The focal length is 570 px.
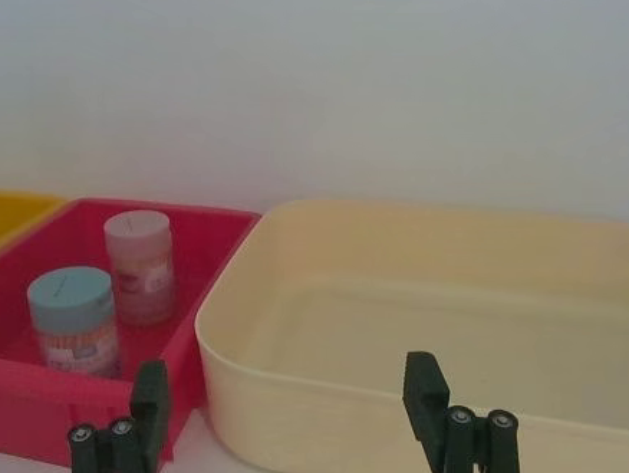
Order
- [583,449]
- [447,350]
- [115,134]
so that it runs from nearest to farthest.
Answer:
1. [583,449]
2. [447,350]
3. [115,134]

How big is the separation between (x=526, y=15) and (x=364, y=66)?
0.378 ft

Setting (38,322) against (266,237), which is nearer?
(38,322)

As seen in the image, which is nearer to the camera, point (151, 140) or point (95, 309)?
point (95, 309)

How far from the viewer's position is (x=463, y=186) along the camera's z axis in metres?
0.463

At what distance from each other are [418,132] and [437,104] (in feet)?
0.085

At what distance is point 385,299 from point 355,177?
0.347 ft

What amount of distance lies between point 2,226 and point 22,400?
252 mm

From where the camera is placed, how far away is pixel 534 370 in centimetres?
38.7

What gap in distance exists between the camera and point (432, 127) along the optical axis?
0.450 meters

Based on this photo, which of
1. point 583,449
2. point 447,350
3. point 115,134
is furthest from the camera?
point 115,134

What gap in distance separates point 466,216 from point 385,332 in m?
0.109

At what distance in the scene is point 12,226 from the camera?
47.5 centimetres

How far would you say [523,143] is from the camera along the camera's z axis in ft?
1.439

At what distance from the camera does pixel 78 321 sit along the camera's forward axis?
313mm

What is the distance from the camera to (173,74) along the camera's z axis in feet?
1.567

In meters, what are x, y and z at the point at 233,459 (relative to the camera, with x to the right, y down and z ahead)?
(-0.046, 0.125, 0.312)

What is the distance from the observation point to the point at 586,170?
436mm

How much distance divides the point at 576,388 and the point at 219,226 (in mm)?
274

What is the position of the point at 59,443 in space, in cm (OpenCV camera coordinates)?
(-13.9, 11.3, 29.2)

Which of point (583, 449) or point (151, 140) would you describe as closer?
point (583, 449)

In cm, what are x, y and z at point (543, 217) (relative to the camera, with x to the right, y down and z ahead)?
(16.5, -1.3, 43.1)

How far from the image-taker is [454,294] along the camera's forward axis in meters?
0.455
